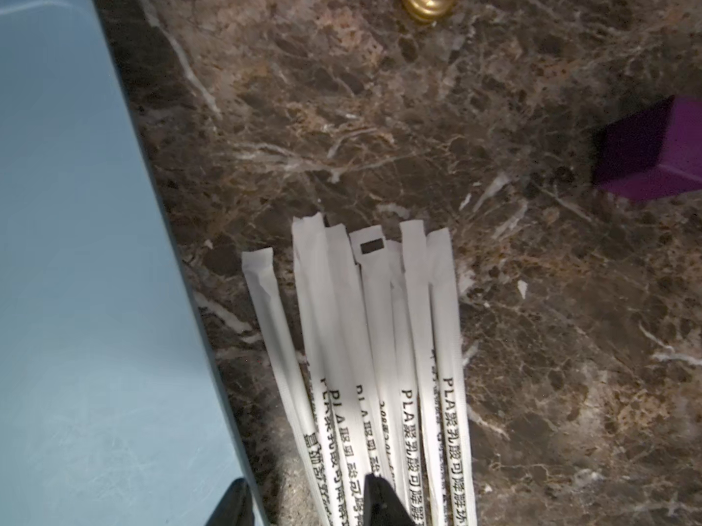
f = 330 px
Going 4 cm along the direction the fingers point: short of the small purple cube at (665, 148) still?
Yes

What left-right and up-down translation of the end effector aligns it with the small purple cube at (665, 148), leaving depth alone? Tell me briefly.
Adjust 14.7 cm to the right and 8.0 cm up.

